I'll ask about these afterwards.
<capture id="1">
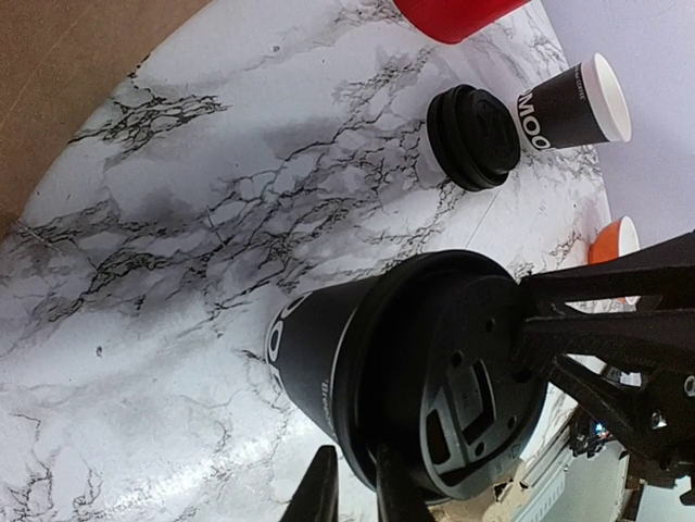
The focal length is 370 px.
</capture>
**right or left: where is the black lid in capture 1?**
right

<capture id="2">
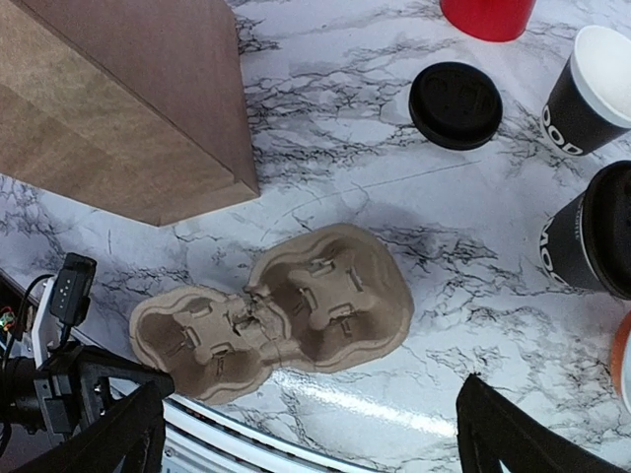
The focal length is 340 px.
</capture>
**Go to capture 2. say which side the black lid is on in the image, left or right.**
right

